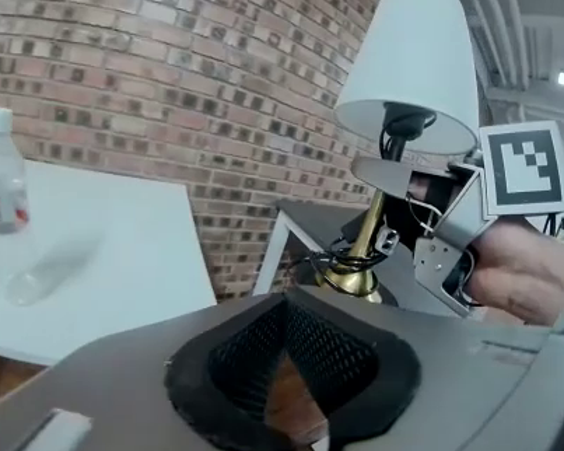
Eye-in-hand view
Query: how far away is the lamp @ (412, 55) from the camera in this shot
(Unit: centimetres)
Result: roughly 12.3cm
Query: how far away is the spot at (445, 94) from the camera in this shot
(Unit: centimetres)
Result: roughly 12.3cm
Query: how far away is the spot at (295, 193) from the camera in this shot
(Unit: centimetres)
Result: roughly 94.4cm
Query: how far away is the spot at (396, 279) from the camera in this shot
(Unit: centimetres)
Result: roughly 57.2cm
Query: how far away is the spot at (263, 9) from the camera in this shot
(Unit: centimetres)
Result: roughly 47.6cm
